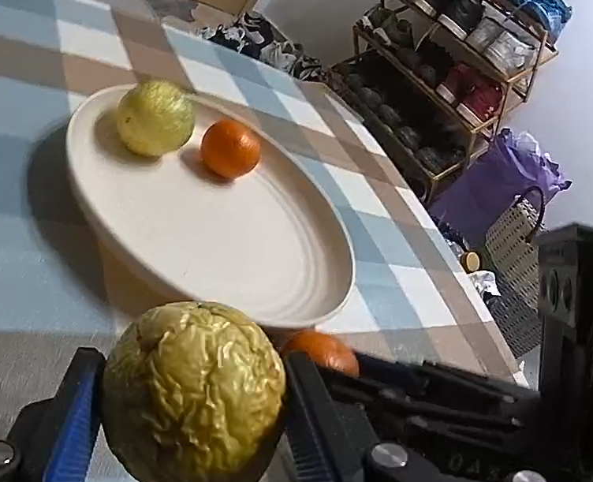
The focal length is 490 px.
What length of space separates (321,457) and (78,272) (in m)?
0.187

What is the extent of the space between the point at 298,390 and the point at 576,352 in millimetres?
98

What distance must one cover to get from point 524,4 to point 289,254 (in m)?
1.738

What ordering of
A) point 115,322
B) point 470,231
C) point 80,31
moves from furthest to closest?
1. point 470,231
2. point 80,31
3. point 115,322

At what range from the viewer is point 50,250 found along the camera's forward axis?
0.224 m

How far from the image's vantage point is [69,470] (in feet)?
0.246

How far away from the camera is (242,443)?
0.311 feet

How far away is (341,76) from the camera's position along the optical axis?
7.214 ft

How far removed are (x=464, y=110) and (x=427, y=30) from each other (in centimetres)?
50.9

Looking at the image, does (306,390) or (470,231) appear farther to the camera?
(470,231)

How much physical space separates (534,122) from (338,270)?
1.902m

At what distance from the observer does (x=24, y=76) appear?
0.308 meters

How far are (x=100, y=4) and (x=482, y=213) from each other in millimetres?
1496

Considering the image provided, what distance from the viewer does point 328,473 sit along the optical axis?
3.01 inches

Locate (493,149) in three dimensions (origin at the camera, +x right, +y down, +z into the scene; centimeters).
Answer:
(74.4, -32.9, 168.8)

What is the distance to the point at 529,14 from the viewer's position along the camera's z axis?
5.127 ft

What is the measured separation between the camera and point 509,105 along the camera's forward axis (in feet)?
5.948

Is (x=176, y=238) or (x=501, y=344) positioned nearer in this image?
(x=176, y=238)

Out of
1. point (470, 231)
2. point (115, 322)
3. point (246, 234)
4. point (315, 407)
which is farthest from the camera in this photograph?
point (470, 231)

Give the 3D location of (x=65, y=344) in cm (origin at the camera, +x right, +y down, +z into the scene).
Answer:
(-10.1, 4.7, 19.6)

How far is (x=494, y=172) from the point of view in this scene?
1651mm

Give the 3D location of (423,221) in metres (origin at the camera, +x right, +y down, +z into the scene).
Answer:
(0.166, -0.025, 0.620)

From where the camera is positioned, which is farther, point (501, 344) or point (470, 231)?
point (470, 231)
